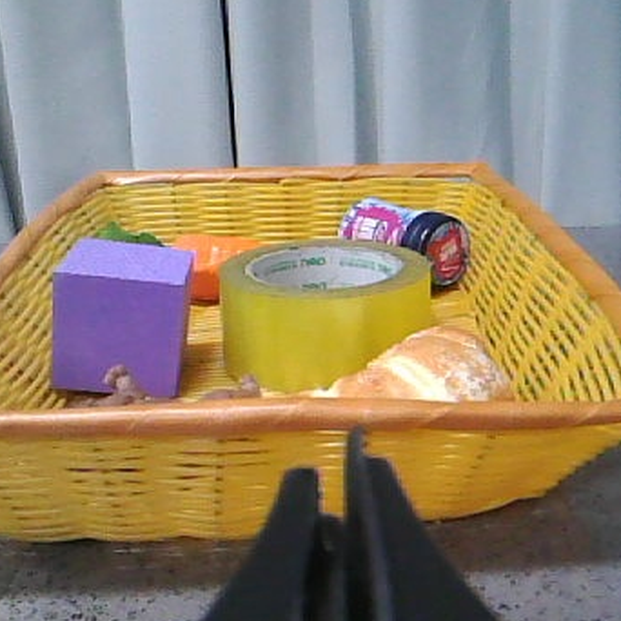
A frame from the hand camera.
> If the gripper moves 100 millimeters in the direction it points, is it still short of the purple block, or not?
Yes.
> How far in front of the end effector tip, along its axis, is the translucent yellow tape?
284 millimeters.
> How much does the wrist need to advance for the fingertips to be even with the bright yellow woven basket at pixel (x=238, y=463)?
145 millimeters.
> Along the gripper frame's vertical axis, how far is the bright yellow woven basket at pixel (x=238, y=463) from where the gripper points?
Down 79 millimeters.
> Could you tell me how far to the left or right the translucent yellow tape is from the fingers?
Left 2 millimeters.
